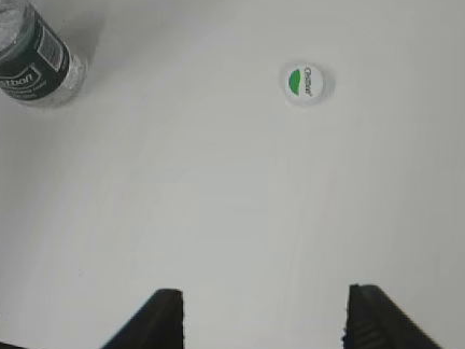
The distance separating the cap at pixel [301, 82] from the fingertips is 318 millimeters.
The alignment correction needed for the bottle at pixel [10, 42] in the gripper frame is 156 millimeters left and 33 millimeters up.
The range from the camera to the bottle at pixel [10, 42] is 336 millimeters.
